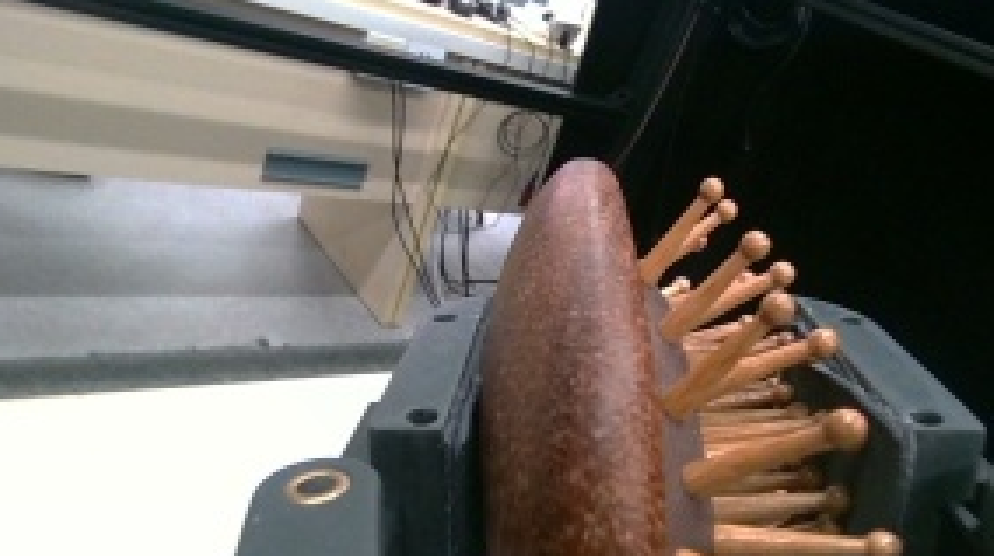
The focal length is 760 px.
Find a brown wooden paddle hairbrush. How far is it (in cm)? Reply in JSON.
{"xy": [631, 515], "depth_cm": 6.8}
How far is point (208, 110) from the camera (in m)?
1.34
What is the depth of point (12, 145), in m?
1.21
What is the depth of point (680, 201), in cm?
157.6
